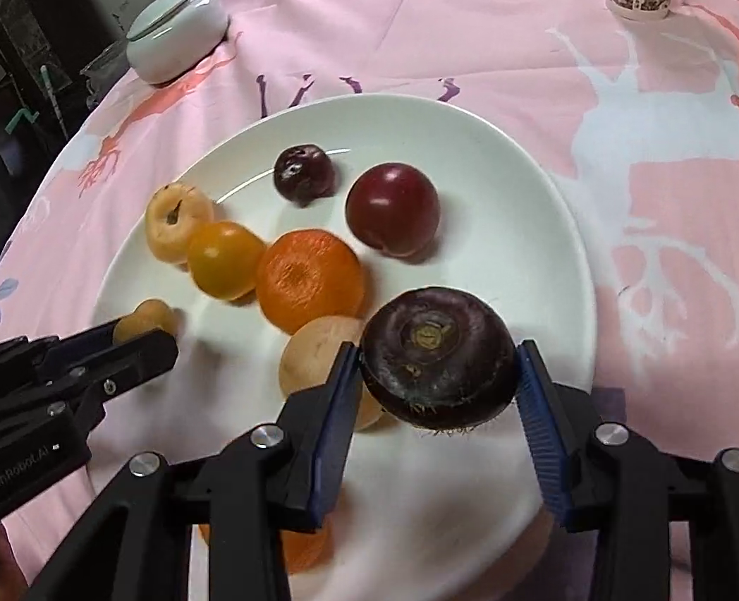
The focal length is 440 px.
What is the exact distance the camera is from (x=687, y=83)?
0.17 m

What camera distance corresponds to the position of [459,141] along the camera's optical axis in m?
0.18

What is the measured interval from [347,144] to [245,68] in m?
0.21

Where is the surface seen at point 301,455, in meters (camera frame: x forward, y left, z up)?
(0.081, 0.014, -0.030)

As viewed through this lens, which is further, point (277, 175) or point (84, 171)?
point (84, 171)

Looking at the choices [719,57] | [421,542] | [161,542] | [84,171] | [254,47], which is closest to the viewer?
[161,542]

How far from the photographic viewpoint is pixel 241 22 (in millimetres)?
426

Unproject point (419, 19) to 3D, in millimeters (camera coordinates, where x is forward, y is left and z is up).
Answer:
(302, -34, 230)

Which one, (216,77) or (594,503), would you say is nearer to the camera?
(594,503)

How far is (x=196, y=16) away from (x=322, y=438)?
502 millimetres

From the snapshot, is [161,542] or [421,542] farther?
[421,542]

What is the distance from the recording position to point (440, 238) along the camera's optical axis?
0.620ft

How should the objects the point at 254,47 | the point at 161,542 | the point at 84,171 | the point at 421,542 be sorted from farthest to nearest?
the point at 84,171
the point at 254,47
the point at 421,542
the point at 161,542

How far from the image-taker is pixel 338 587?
129mm

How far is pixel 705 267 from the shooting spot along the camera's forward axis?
13.7 cm

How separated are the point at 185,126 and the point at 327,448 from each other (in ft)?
1.16

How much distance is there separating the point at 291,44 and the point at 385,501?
1.246 feet

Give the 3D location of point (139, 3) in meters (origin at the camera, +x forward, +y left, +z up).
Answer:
(1.087, 0.856, 0.964)

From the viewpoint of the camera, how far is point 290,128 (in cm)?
23.4

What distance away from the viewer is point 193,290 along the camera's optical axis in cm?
23.4

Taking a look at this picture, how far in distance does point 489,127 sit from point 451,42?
0.489 feet

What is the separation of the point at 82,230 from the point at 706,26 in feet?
1.76

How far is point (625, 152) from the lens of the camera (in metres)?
0.17
